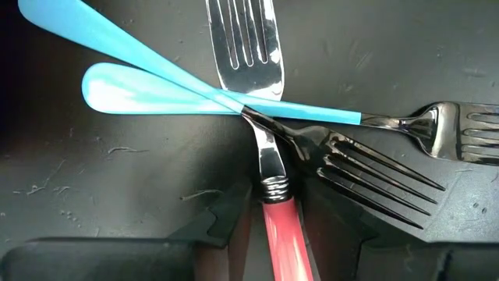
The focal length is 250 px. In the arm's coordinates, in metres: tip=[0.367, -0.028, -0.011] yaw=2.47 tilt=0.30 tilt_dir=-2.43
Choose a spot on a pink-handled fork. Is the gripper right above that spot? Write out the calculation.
Pink-handled fork: pixel (269, 167)
Going straight down, the gripper lands at: (275, 187)
Error right in the picture ≈ -0.004 m
Error up in the picture ≈ 0.010 m
Picture right, in the arm's axes = (cos(yaw), sin(yaw)) = (cos(2.47), sin(2.47)) = (-0.783, 0.622)
Picture up, in the arm's axes = (-sin(yaw), cos(yaw)) = (-0.622, -0.783)
Move = error right × picture right + error up × picture up = -0.004 × (-0.783, 0.622) + 0.010 × (-0.622, -0.783) = (-0.003, -0.010) m
New position = tip + move = (0.367, -0.028) + (-0.003, -0.010) = (0.364, -0.038) m
Distance to move = √((-0.003)² + (-0.010)²) = 0.010 m
Lined up (within 0.02 m)? 0.010 < 0.02, so yes
